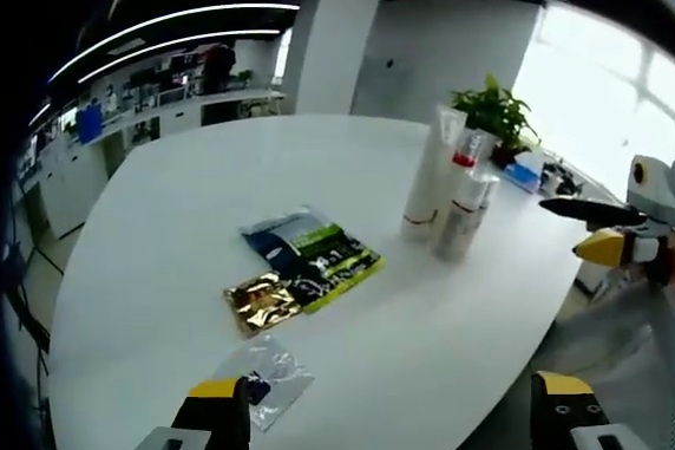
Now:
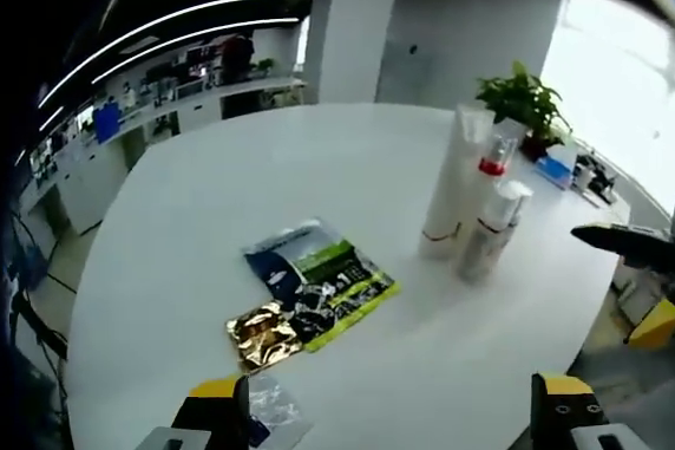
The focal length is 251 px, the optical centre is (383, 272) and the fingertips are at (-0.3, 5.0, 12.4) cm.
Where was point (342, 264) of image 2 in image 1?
[333, 243]
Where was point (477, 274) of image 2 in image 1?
[453, 255]
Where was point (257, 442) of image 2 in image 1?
[258, 399]
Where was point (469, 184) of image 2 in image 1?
[444, 175]
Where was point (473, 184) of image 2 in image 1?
[448, 175]
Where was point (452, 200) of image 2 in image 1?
[429, 190]
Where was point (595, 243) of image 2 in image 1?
[560, 212]
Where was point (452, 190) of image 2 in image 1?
[429, 182]
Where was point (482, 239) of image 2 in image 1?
[457, 219]
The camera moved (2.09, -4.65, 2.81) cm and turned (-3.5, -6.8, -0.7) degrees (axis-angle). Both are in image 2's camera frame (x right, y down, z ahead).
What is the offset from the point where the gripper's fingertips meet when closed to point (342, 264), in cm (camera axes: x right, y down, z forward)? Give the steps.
In image 1: (333, 243)
Lens distortion: small
With the camera's turn undone = (333, 243) rotated by (3.5, 6.8, 0.7) degrees = (364, 227)
Parallax in y = 227 - 264 = -37 px
Pixels from centre = 227 - 272 = -45 px
Depth = (focal length * move down - pixels from centre * move ahead) / parallax = (251 * (-4.65) - (-45) * 2.81) / (-37) = (-1167.15 - (-126.45)) / (-37) = -1040.7 / (-37) = 28.1 cm
Right of the camera ~ -4.8 cm
Down from the camera ~ -0.9 cm
Offset = (right, down, depth) - fingertips = (-4.8, -0.9, 28.1) - (-0.3, 5.0, 12.4) = (-4.5, -5.9, 15.7) cm
Between the fingers? no
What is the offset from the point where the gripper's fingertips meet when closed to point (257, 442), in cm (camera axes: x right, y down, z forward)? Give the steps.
In image 1: (258, 399)
Lens distortion: too large to triangulate
Estimated depth ~ 14.4 cm
Right of the camera ~ -9.9 cm
Down from the camera ~ 13.3 cm
Offset = (right, down, depth) - fingertips = (-9.9, 13.3, 14.4) - (-0.3, 5.0, 12.4) = (-9.6, 8.3, 2.0) cm
Between the fingers? no
